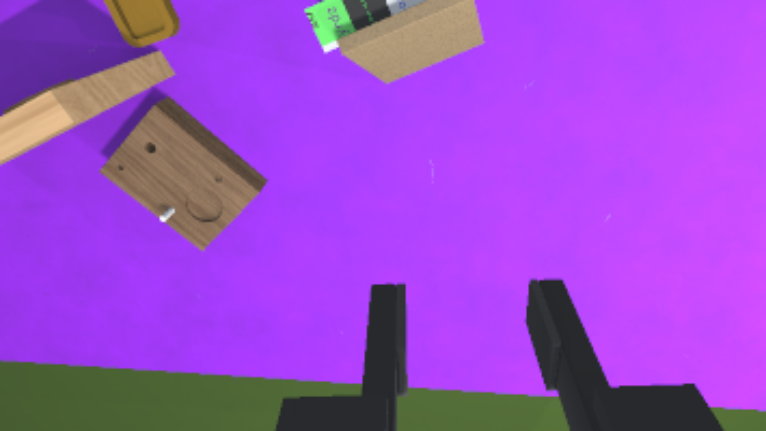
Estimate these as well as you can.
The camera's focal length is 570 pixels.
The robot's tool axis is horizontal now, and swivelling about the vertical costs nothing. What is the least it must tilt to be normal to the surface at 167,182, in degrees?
90
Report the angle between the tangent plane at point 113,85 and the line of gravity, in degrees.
0
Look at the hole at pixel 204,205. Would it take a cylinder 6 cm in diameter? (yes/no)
No.
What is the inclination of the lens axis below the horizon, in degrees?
65
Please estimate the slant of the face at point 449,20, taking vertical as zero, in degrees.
22
